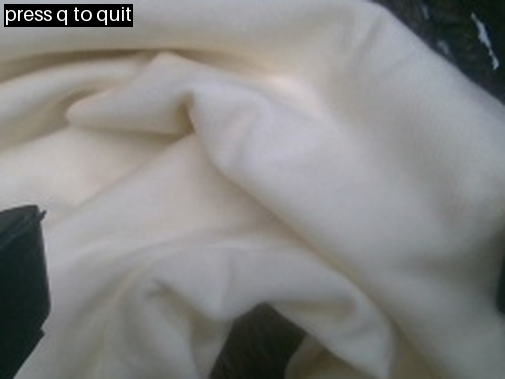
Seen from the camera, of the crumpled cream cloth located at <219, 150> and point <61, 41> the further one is point <61, 41>.
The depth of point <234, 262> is 9.2 cm.
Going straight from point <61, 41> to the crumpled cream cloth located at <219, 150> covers 5.8 cm.
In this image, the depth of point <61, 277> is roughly 10.1 cm.
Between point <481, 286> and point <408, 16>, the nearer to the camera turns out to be point <481, 286>.
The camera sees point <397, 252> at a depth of 9.0 cm.
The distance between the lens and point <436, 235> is 9.0 cm.
